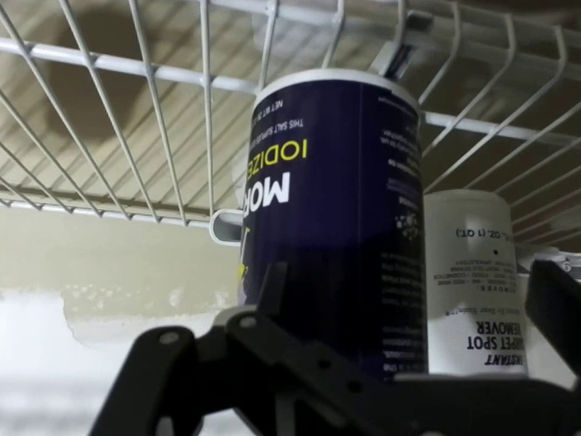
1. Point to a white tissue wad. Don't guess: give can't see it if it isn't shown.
can't see it
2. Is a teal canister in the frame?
nope
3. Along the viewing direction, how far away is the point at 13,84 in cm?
approx. 50.8 cm
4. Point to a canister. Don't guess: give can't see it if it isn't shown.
334,205
